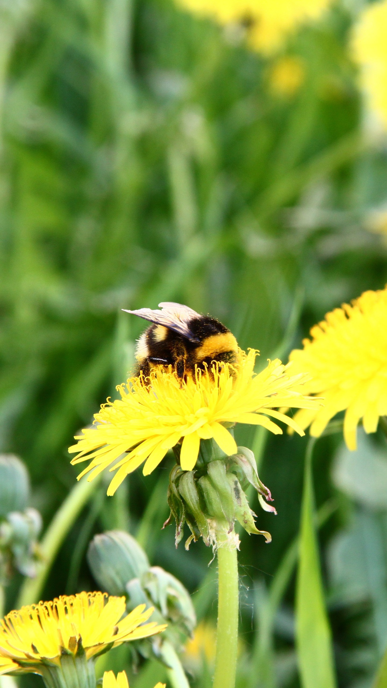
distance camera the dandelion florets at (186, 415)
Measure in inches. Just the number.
6.3
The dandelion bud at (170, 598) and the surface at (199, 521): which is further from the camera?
dandelion bud at (170, 598)
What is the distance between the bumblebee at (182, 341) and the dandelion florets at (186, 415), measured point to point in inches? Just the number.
1.0
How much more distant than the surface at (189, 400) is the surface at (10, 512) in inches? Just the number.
1.8
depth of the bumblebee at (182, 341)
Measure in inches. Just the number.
7.2
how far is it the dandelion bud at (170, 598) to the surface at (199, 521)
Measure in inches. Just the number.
1.5
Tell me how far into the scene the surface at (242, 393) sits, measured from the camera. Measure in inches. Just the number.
6.4
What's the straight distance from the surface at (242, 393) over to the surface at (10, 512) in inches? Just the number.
2.7
